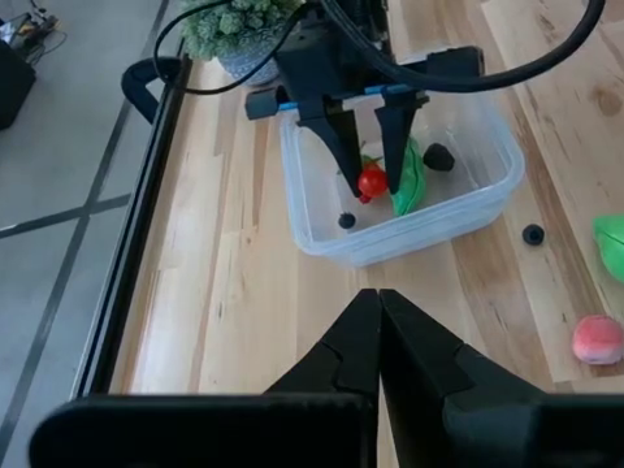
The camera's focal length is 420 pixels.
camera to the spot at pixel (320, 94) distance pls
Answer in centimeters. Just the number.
29.5
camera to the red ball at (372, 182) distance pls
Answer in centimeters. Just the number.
34.8
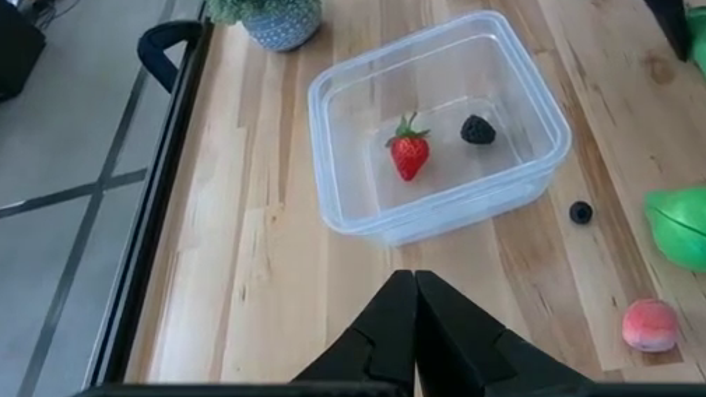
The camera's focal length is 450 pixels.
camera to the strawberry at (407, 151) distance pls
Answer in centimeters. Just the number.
35.7
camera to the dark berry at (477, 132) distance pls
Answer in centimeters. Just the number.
35.7
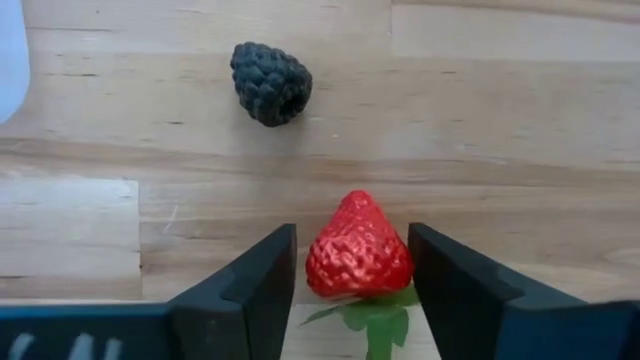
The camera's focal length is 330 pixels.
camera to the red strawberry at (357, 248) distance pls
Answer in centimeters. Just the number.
9.4
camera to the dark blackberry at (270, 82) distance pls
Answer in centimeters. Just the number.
9.2
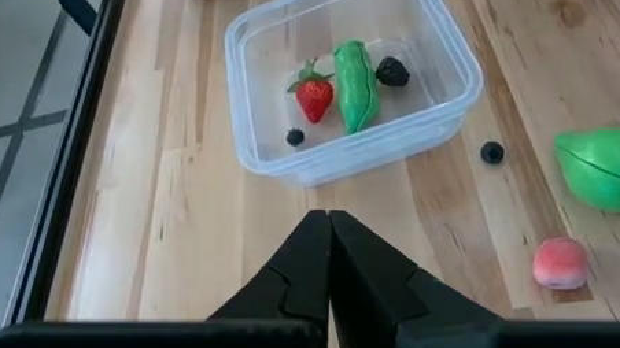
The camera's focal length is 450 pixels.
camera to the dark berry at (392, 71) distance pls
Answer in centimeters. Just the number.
35.9
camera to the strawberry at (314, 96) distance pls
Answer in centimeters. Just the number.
36.3
